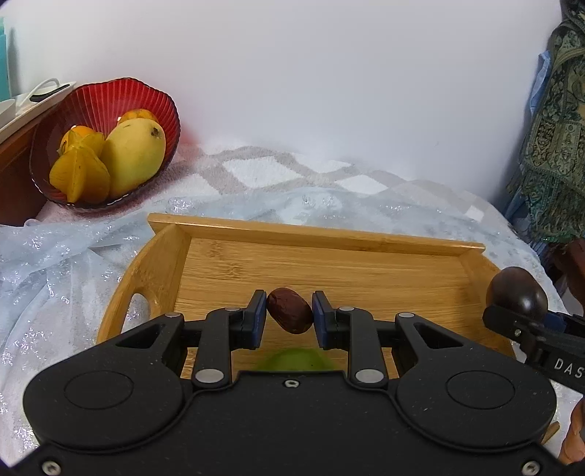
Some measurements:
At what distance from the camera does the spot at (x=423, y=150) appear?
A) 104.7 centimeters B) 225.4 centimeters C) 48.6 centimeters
C
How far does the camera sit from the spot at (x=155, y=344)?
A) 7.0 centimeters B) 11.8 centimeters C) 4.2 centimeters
A
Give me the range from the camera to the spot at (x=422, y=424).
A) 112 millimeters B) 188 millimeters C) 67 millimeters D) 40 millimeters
D
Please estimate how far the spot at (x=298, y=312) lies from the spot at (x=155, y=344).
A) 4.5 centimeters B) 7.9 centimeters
B
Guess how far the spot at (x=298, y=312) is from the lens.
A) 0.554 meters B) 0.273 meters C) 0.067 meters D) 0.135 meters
D
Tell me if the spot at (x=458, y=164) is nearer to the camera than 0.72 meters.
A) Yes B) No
A
